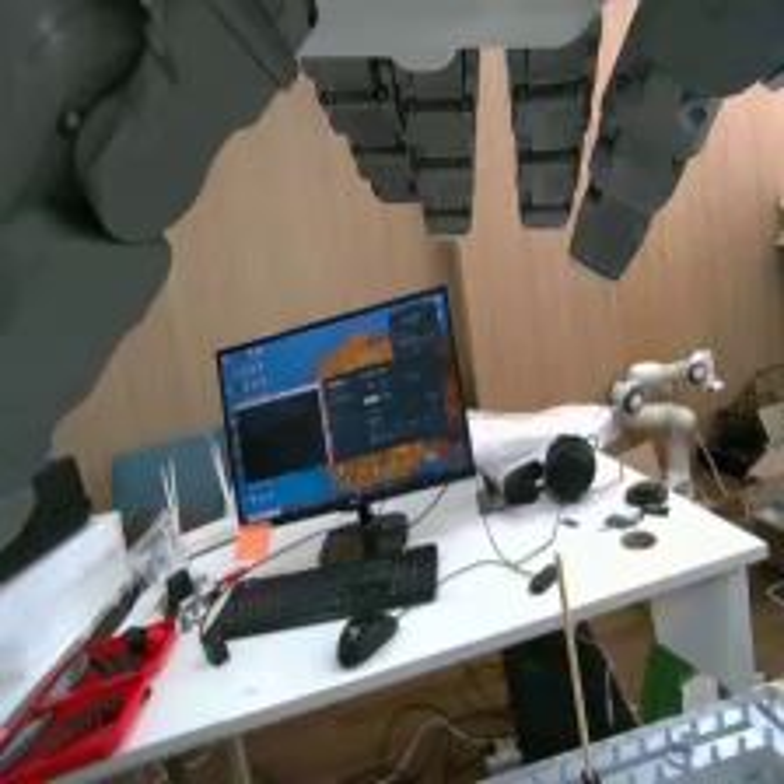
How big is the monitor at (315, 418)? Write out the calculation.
True size ≈ 53.2 cm
Edges: (230, 432), (461, 396)
Size in the image = √((461 − 230)² + (432 − 396)²) = 234 px
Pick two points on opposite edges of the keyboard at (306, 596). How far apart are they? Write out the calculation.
True size ≈ 43.1 cm
Edges: (223, 613), (436, 572)
Size in the image = √((436 − 223)² + (613 − 572)²) = 217 px
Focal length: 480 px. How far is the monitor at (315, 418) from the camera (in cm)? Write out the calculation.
Depth = focal length × true size / size in the image = 480 × 53.2 / 234 = 109.1 cm
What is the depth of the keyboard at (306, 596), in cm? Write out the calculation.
Depth = focal length × true size / size in the image = 480 × 43.1 / 217 = 95.3 cm
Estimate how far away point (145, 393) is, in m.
2.693
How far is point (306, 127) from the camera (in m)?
2.665
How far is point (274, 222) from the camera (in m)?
2.689
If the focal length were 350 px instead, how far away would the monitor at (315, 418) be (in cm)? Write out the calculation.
Depth = focal length × true size / size in the image = 350 × 53.2 / 234 = 79.6 cm
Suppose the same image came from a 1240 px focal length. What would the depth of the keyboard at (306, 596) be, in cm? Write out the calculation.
Depth = focal length × true size / size in the image = 1240 × 43.1 / 217 = 246.3 cm
